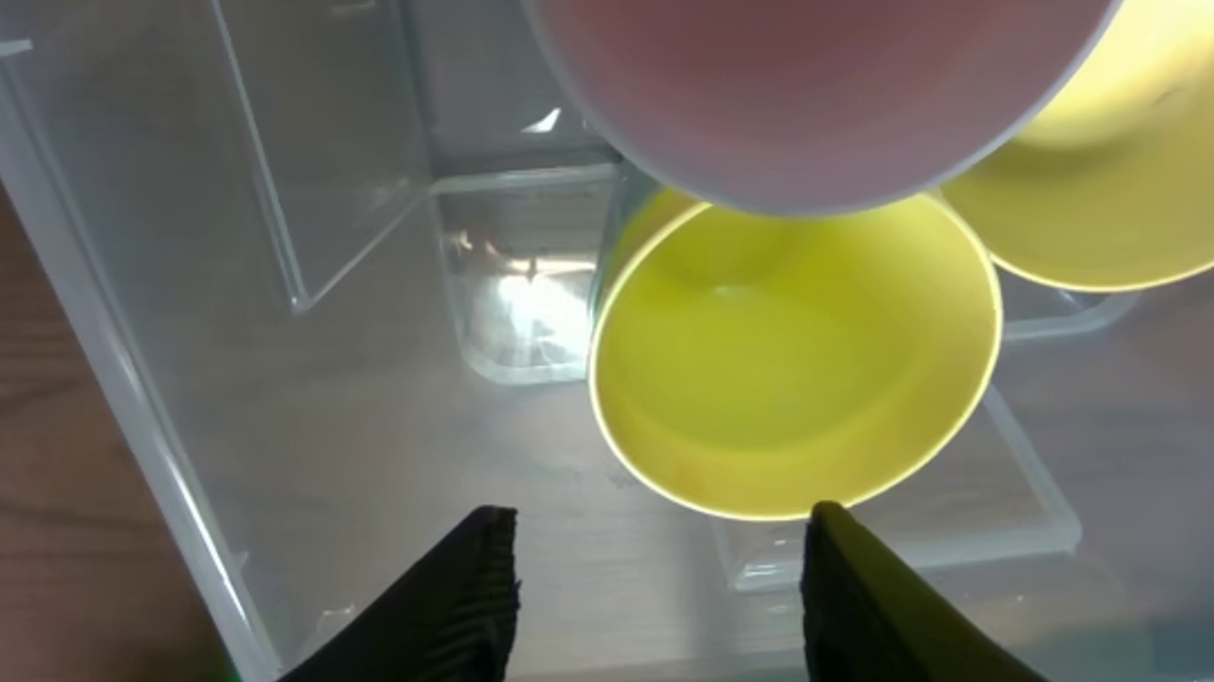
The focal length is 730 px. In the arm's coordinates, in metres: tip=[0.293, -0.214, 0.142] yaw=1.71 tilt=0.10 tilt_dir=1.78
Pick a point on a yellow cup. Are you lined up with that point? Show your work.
Yellow cup: at (799, 337)
Spot straight below the gripper: (613, 354)
Offset right in the image ≈ 0.049 m
Offset up in the image ≈ -0.019 m (measured parallel to the ground, though from here the point appears above the landing spot)
Image right, in the arm's axes = (cos(yaw), sin(yaw)) = (cos(1.71), sin(1.71)) = (-0.139, 0.990)
Image up, in the arm's axes = (-sin(yaw), cos(yaw)) = (-0.990, -0.139)
Move = offset right × image right + offset up × image up = 0.049 × (-0.139, 0.990) + (-0.019) × (-0.990, -0.139) = (0.012, 0.051) m
Target = tip + move = (0.293, -0.214) + (0.012, 0.051) = (0.305, -0.163) m
Length of the move = √(0.012² + 0.051²) = 0.052 m
Lined up (within 0.02 m)? 0.052 ≥ 0.02, so no
